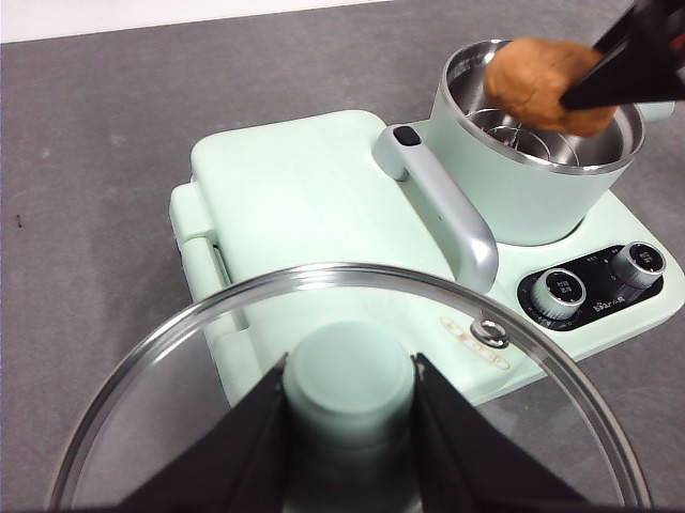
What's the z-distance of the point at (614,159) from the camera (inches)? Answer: 14.9 inches.
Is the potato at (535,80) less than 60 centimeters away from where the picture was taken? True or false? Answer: True.
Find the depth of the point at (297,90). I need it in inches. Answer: 22.6 inches.
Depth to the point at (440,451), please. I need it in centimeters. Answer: 8.1 centimeters.
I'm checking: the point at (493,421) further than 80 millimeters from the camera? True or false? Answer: True.
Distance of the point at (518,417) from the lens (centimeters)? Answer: 16.9 centimeters.
